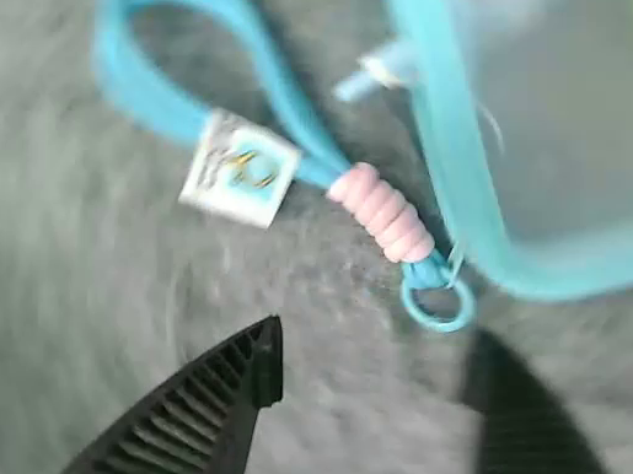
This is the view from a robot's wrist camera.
**Tell me the distance from the camera to the spot at (263, 265). Report lengths in centimeters. Format: JSON**
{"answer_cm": 19.1}

**how far away is the pink wrap at (385, 214) from the pouch at (558, 139)
Report lengths in centimeters. Format: JSON**
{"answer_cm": 5.6}

**How far away does the pouch at (558, 139) sit from the point where this was shot (centimeters)? Format: JSON**
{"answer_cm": 16.7}

**depth of the blue strap at (154, 73)
Report lengths in centimeters. Format: JSON**
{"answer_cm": 18.7}

**Determine whether the spot at (117, 442) or the pink wrap at (385, 214) is closer to the camera. Format: JSON**
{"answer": "spot at (117, 442)"}

**State how much farther from the camera the spot at (60, 312) is than the spot at (511, 19). Report lengths in centimeters. Format: JSON**
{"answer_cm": 4.3}

**What's the range from the camera to the spot at (430, 276) (centimeters)? Format: JSON**
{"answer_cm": 17.7}

